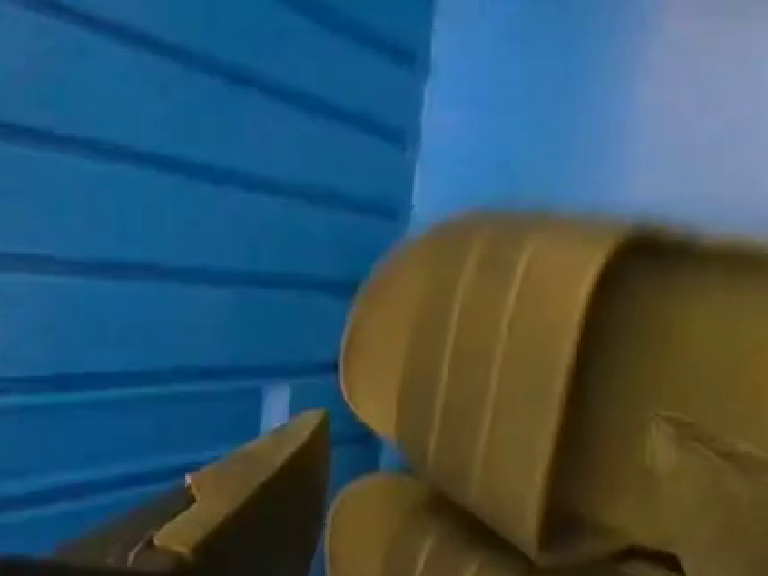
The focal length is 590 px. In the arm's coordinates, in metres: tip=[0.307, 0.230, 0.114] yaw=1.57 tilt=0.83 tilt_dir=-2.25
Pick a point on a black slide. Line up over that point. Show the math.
Black slide: pixel (614, 409)
Going straight down, the gripper lands at: (629, 419)
Error right in the image ~ -0.004 m
Error up in the image ~ 0.003 m
Image right, in the arm's axes = (cos(yaw), sin(yaw)) = (cos(1.57), sin(1.57)) = (0.001, 1.000)
Image up, in the arm's axes = (-sin(yaw), cos(yaw)) = (-1.000, 0.001)
Move = error right * image right + error up * image up = -0.004 * (0.001, 1.000) + 0.003 * (-1.000, 0.001) = (-0.003, -0.004) m
New position = tip + move = (0.307, 0.230) + (-0.003, -0.004) = (0.304, 0.226) m
Distance to move = sqrt((-0.003)**2 + (-0.004)**2) = 0.005 m
Lined up to begin with (within 0.02 m)? 0.005 < 0.02, so yes
